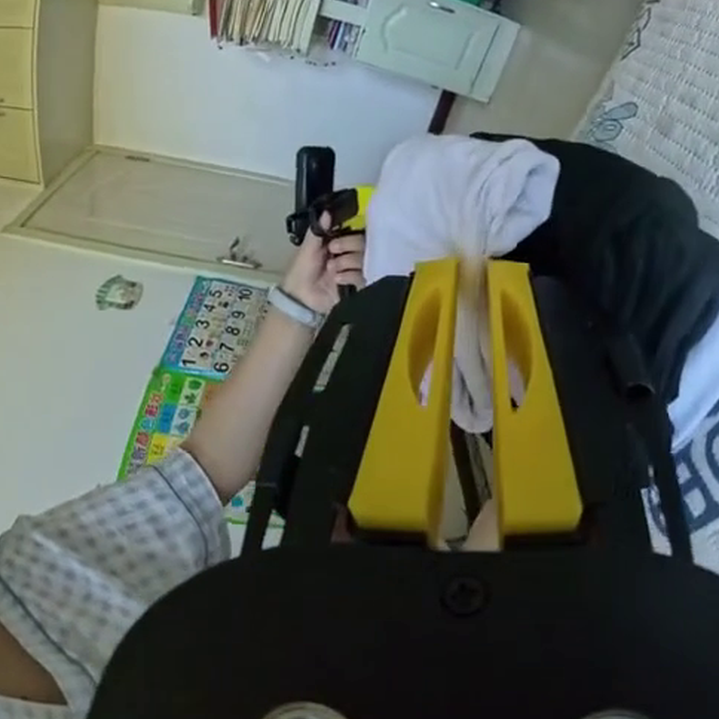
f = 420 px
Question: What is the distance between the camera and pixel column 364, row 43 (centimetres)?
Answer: It's roughly 127.2 centimetres from the lens.

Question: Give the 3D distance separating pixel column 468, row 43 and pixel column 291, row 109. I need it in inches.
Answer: That's roughly 35.9 inches.

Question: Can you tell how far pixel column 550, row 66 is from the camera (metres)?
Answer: Depth: 0.967 metres.

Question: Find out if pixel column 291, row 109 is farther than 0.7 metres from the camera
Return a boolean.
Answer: True

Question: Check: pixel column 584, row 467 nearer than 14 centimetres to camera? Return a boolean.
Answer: True

